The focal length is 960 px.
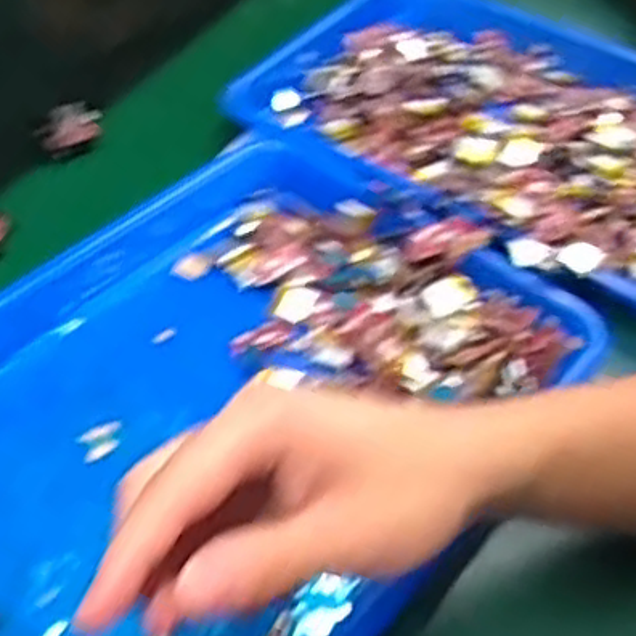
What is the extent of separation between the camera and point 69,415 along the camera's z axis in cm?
46.3

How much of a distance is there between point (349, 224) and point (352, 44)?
195 mm

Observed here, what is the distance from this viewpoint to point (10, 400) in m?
0.458

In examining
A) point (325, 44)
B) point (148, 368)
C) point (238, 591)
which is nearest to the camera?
point (238, 591)

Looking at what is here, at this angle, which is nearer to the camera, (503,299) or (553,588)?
(553,588)

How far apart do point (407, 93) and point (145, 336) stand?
27.2 cm

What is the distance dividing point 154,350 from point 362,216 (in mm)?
148

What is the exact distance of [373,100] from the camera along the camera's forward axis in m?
0.653

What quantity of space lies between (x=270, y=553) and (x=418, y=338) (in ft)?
0.727

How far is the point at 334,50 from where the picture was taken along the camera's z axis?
27.05 inches

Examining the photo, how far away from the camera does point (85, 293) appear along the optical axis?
0.514 metres

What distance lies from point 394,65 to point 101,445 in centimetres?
36.5

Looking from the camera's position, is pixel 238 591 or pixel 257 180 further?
pixel 257 180

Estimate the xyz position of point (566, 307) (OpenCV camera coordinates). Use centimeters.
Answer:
(13.0, -0.6, 51.0)

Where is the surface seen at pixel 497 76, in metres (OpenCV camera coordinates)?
(0.130, -0.175, 0.689)

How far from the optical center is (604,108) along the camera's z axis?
647 mm

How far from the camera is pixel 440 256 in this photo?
527 mm

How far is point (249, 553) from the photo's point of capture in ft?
0.999

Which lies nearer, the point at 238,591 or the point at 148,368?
the point at 238,591

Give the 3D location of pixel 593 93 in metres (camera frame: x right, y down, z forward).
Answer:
(0.190, -0.155, 0.660)

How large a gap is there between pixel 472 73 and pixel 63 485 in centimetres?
42.1

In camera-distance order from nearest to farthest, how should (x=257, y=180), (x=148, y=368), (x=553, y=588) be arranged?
(x=553, y=588) → (x=148, y=368) → (x=257, y=180)

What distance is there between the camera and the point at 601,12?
0.861 meters
